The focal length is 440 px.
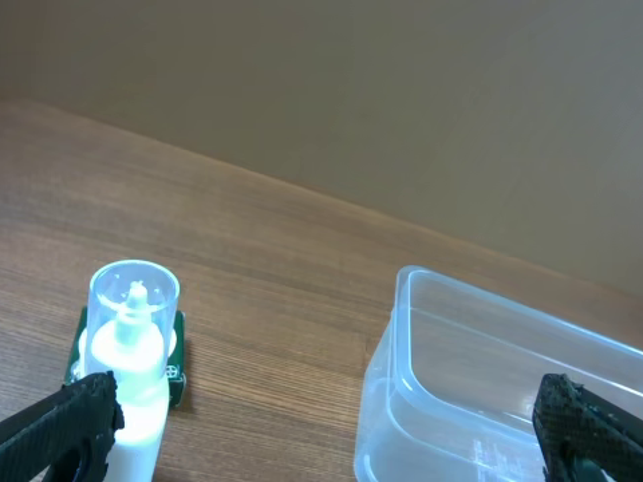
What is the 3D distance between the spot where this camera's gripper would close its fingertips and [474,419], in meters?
0.15

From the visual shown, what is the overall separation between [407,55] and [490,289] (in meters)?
0.31

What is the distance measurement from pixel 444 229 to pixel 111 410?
1.950 ft

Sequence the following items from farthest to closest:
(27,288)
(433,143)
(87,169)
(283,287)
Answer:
(433,143)
(87,169)
(283,287)
(27,288)

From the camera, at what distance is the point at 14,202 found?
15.45 inches

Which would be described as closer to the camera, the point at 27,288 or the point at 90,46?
the point at 27,288

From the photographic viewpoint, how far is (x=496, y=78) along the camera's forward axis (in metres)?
0.53

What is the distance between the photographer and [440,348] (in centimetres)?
35.0

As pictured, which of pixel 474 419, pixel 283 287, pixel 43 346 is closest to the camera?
pixel 474 419

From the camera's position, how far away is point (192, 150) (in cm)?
60.3

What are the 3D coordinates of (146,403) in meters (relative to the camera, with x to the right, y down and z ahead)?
(-0.065, 0.061, 0.162)

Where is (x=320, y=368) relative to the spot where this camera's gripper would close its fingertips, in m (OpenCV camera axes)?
(-0.001, 0.066, 0.243)

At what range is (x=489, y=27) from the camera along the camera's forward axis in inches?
19.79

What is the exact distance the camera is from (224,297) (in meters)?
0.37

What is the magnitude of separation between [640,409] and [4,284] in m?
0.49

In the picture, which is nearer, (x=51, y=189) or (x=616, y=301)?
(x=51, y=189)

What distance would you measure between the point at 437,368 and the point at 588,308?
35.1cm

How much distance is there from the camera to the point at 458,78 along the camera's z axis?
21.02 inches

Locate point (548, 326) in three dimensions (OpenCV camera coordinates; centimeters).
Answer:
(17.2, 6.5, 32.5)

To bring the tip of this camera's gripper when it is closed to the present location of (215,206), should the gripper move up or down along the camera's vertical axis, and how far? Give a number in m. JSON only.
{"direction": "up", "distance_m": 0.073}

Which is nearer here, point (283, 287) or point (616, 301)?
point (283, 287)

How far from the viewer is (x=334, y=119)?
570mm

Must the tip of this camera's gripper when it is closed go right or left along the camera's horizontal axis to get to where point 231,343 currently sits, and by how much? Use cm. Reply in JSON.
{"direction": "left", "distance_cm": 6.9}

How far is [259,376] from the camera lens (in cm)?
31.3

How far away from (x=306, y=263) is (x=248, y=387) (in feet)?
0.59

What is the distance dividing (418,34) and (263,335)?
395 millimetres

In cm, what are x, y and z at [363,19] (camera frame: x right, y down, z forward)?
(5.0, -26.0, 50.8)
